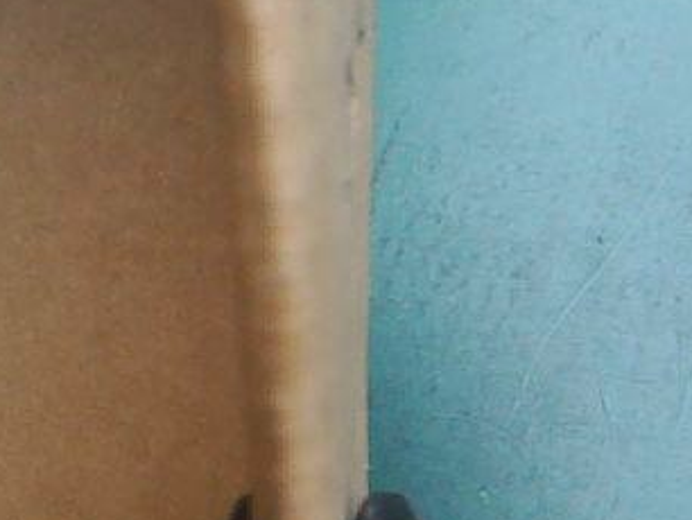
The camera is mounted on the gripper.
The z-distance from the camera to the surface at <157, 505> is 17.4 cm.
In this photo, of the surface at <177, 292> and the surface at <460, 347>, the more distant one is the surface at <460, 347>.
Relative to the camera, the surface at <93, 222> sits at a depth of 16.2 cm.
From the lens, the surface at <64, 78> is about 15.7 cm away.
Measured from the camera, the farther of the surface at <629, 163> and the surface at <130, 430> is the surface at <629, 163>.
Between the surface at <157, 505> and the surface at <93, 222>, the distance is 4.6 cm.
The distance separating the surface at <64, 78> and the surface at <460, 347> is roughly 23.2 cm.
